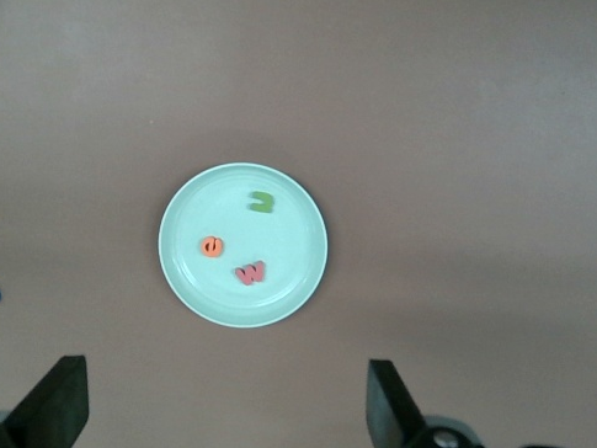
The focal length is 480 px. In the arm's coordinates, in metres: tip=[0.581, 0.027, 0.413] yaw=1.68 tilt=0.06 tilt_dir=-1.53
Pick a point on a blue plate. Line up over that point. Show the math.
Blue plate: at (241, 234)
Where the gripper would land: (271, 208)
Gap right in the image ≈ -0.037 m
Gap up in the image ≈ -0.033 m
Image right, in the arm's axes = (cos(yaw), sin(yaw)) = (cos(1.68), sin(1.68)) = (-0.109, 0.994)
Image up, in the arm's axes = (-sin(yaw), cos(yaw)) = (-0.994, -0.109)
Move = gap right × image right + gap up × image up = -0.037 × (-0.109, 0.994) + (-0.033) × (-0.994, -0.109) = (0.037, -0.033) m
Goal = tip + move = (0.581, 0.027) + (0.037, -0.033) = (0.618, -0.006) m
Distance to move = √(0.037² + (-0.033)²) = 0.050 m
Already lined up (within 0.02 m)? 0.050 ≥ 0.02, so no
